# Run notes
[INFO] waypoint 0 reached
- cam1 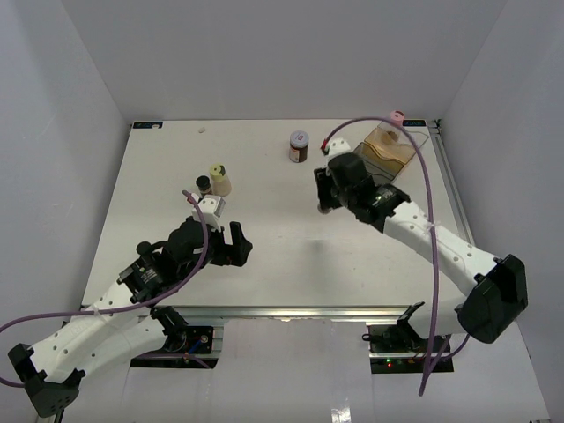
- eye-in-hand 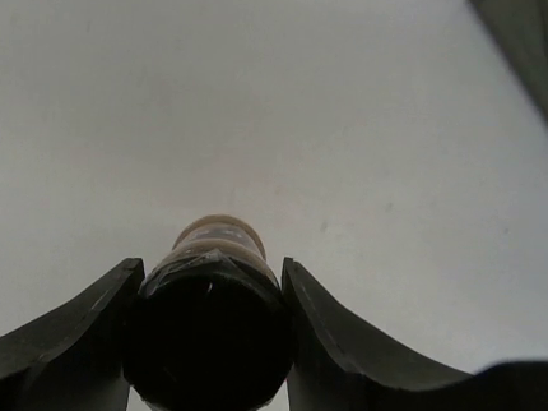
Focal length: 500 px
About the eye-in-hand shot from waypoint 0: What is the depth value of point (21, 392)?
~61 mm
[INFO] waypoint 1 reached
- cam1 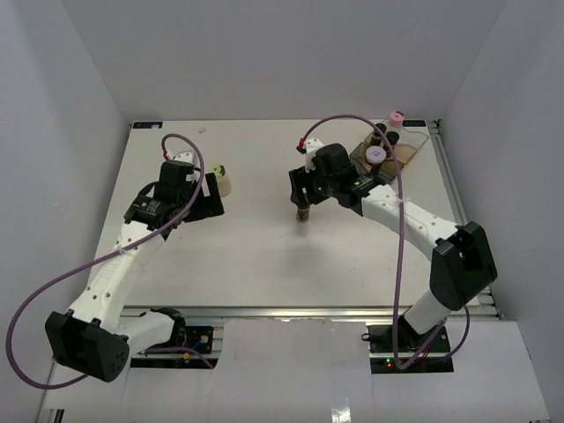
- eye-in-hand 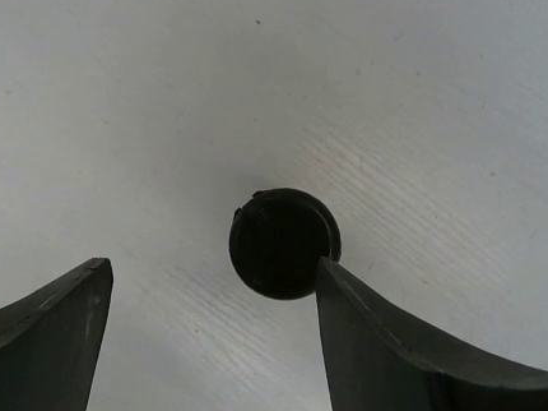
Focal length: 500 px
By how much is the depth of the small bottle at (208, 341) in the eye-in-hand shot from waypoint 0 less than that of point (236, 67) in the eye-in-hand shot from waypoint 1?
169 mm
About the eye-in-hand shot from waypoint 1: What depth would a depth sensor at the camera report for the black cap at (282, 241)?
~180 mm
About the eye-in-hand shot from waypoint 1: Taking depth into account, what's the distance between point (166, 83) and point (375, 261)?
~157 mm
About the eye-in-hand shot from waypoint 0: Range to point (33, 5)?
~334 mm
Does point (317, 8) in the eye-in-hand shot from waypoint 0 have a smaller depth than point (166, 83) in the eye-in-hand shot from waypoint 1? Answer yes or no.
No
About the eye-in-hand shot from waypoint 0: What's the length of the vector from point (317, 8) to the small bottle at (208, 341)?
~293 mm
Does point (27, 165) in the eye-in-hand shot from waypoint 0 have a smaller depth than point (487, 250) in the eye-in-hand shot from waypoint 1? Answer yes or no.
No
